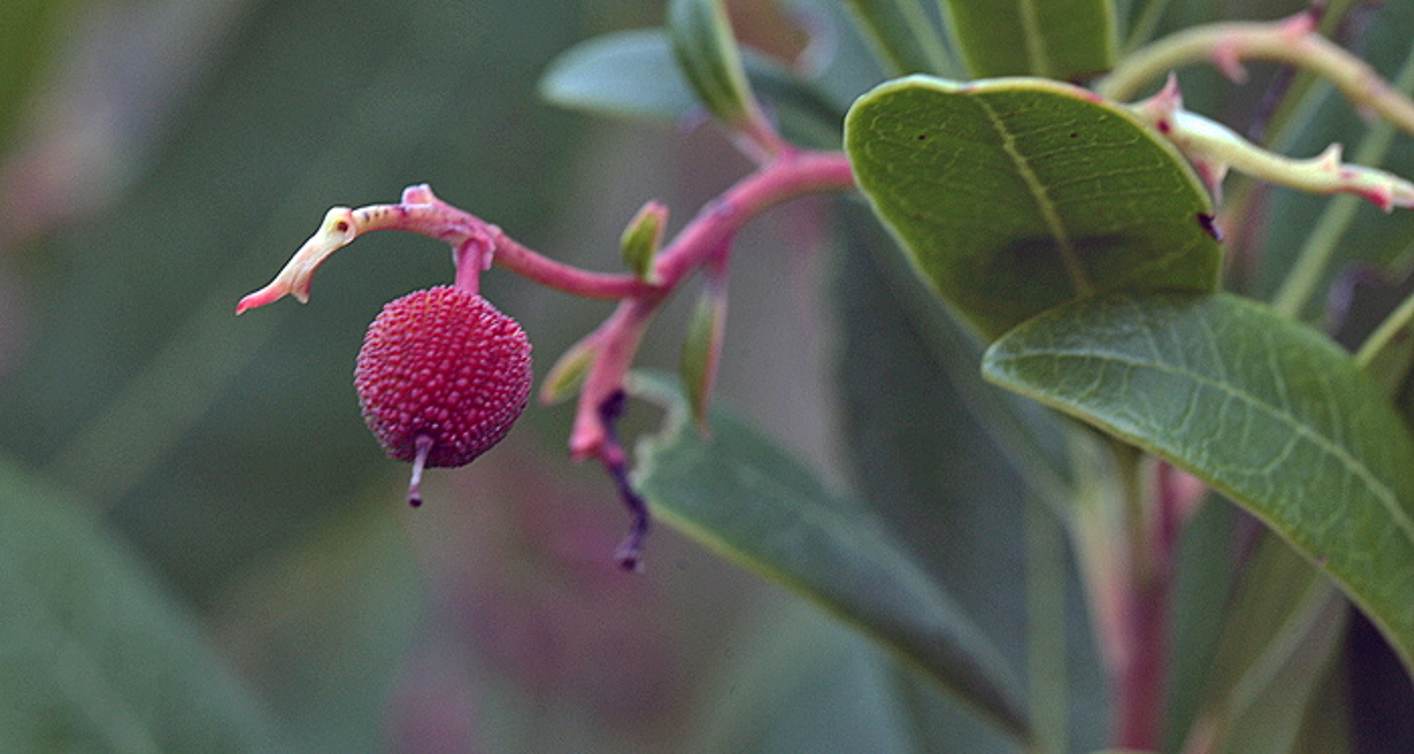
Prompt: please estimate depth for the strawberry tree fruit
A rough figure will do.
Response: 13cm

Prompt: Let me know the depth of the spot at (1156, 211). A rough figure will do.
Response: 14cm

Prompt: The spot at (964, 233) is less than 30cm from camera, true?
Response: yes

Prompt: The spot at (1008, 154): less than 28cm from camera?
Response: yes

Prompt: distance from camera to the spot at (1265, 399)? A rough figure will do.
Response: 15cm

